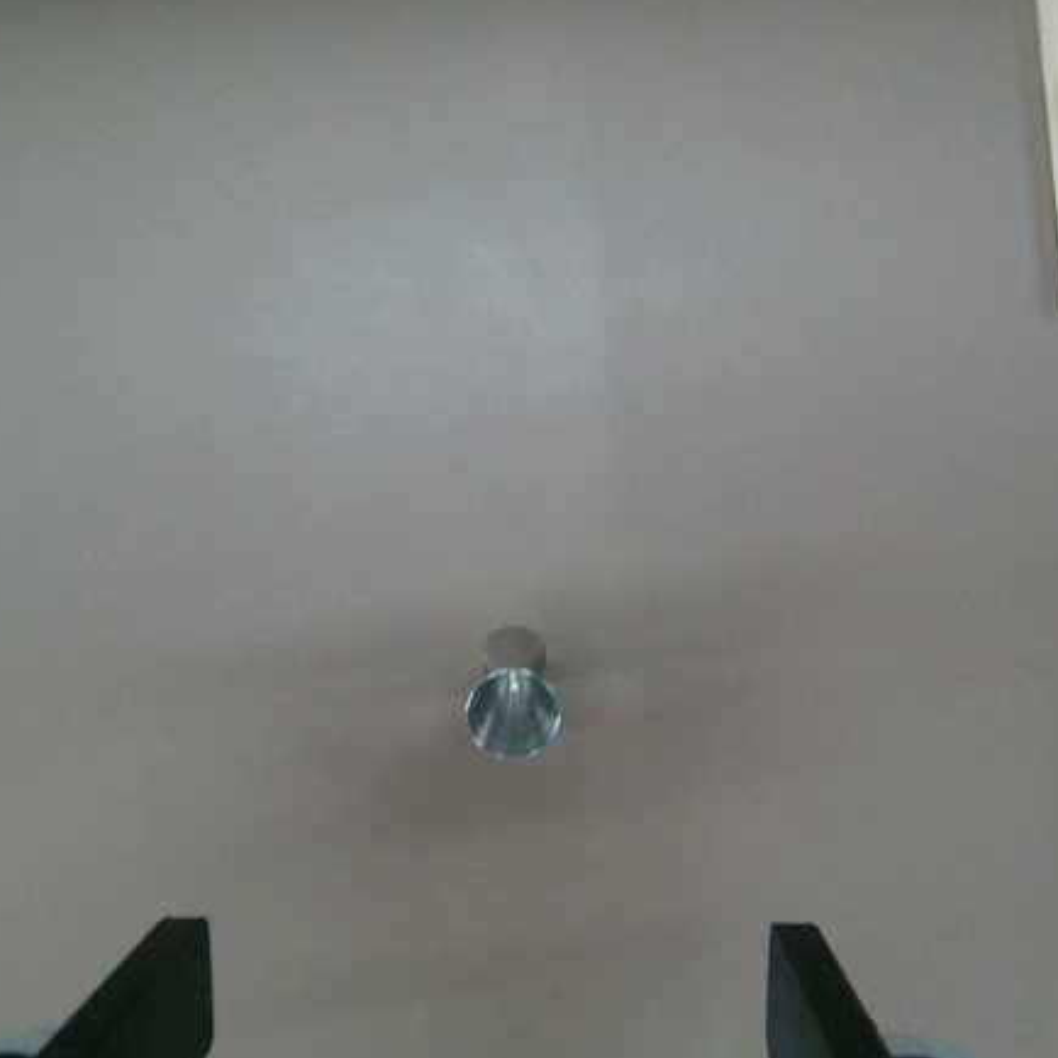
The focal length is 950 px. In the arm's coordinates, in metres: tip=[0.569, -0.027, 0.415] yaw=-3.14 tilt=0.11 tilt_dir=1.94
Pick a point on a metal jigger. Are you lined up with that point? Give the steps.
Metal jigger: at (510, 710)
Going straight down, the gripper lands at: (510, 553)
Offset right in the picture ≈ -0.001 m
Offset up in the picture ≈ -0.064 m
Picture right, in the arm's axes = (cos(yaw), sin(yaw)) = (cos(-3.14), sin(-3.14)) = (-1.000, -0.002)
Picture up, in the arm's axes = (-sin(yaw), cos(yaw)) = (0.002, -1.000)
Move = offset right · picture right + offset up · picture up = -0.001 · (-1.000, -0.002) + (-0.064) · (0.002, -1.000) = (0.001, 0.064) m
Target = tip + move = (0.569, -0.027) + (0.001, 0.064) = (0.570, 0.037) m
Distance to move = √(0.001² + 0.064²) = 0.064 m
Lined up (within 0.02 m)? 0.064 ≥ 0.02, so no
